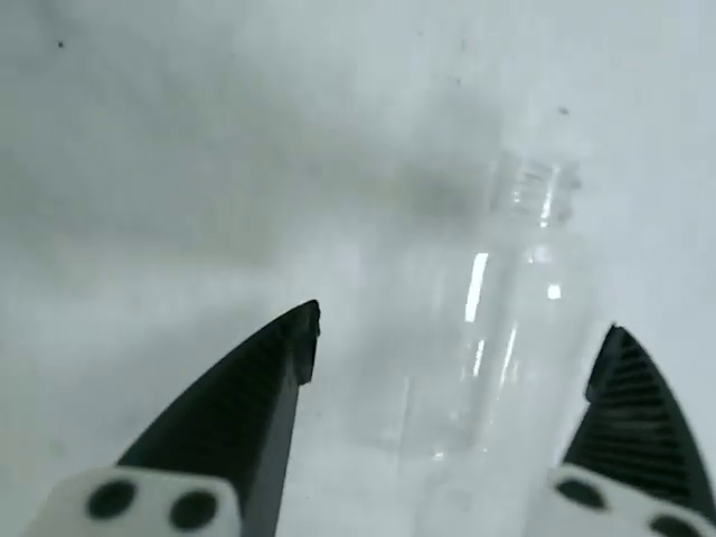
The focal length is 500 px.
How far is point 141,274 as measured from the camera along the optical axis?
0.434 feet

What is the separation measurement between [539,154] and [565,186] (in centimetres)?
1.3

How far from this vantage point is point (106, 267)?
130 millimetres

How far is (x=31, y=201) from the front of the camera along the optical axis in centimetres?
12.1

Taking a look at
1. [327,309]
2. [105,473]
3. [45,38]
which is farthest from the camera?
[327,309]

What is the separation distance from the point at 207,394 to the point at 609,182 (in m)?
0.126

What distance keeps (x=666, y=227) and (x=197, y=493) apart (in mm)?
154

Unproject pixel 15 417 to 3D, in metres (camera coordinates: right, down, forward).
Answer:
(-0.097, 0.041, 0.138)

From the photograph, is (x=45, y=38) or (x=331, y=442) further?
(x=331, y=442)

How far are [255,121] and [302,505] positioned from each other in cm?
12.4

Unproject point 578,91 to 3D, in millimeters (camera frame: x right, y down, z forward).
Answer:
(57, -49, 138)

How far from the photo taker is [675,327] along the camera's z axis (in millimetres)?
177

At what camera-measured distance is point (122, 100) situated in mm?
117

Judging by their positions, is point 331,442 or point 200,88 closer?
point 200,88

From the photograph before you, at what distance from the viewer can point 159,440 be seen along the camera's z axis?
0.087 m

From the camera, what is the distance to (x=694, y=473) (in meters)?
0.079

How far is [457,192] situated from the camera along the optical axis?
5.60 inches

